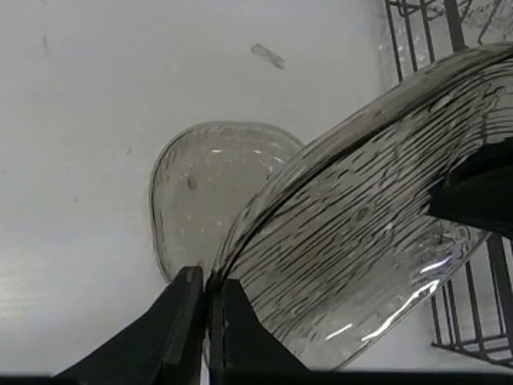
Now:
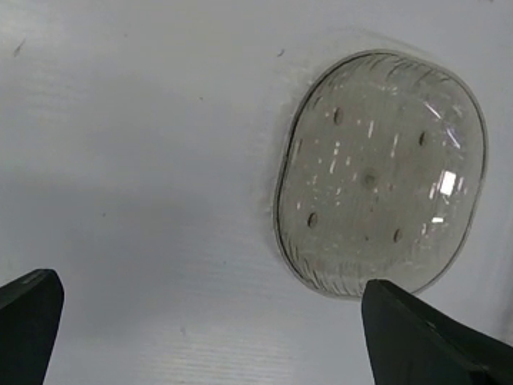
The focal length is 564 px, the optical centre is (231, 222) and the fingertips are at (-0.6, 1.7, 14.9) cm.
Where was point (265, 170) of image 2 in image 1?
[144, 239]
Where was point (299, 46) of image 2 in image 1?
[141, 140]
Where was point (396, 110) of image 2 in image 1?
[237, 162]
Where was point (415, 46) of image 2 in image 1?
[228, 115]
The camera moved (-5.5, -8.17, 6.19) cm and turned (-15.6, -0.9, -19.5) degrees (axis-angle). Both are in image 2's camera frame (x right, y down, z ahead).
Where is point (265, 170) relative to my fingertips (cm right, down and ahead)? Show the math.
Same point in image 1: (144, 239)
Lens distortion: small
Without the rotation = (144, 239) rotated by (15.6, 0.9, 19.5) degrees = (176, 56)
Disparity in y = 56 - 170 = -114 px
Pixels from centre = 56 - 222 = -166 px
Depth = (focal length · move down - pixels from centre · move ahead) / disparity = (564 · (-8.17) - (-166) · 6.19) / (-114) = (-4607.88 - (-1027.54)) / (-114) = -3580.34 / (-114) = 31.4 cm
Right of the camera = (x - centre x) · depth / focal length = (265 - 231) · 31.4 / 564 = 1.9 cm
Down from the camera = (y - centre y) · depth / focal length = (170 - 222) · 31.4 / 564 = -2.9 cm
Offset = (right, down, depth) - fingertips = (1.9, -2.9, 31.4) - (-0.6, 1.7, 14.9) = (2.5, -4.6, 16.5) cm
Between the fingers? no
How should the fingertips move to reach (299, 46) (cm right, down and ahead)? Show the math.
Same point in image 1: (141, 140)
Lens distortion: small
Without the rotation = (141, 140) rotated by (15.6, 0.9, 19.5) degrees = (205, -51)
Disparity in y = -51 - 46 = -97 px
Pixels from centre = -51 - 222 = -273 px
Depth = (focal length · move down - pixels from centre · move ahead) / disparity = (564 · (-8.17) - (-273) · 6.19) / (-97) = (-4607.88 - (-1689.87)) / (-97) = -2918.01 / (-97) = 30.1 cm
Right of the camera = (x - centre x) · depth / focal length = (299 - 231) · 30.1 / 564 = 3.6 cm
Down from the camera = (y - centre y) · depth / focal length = (46 - 222) · 30.1 / 564 = -9.4 cm
Offset = (right, down, depth) - fingertips = (3.6, -9.4, 30.1) - (-0.6, 1.7, 14.9) = (4.2, -11.1, 15.2) cm
Between the fingers? no
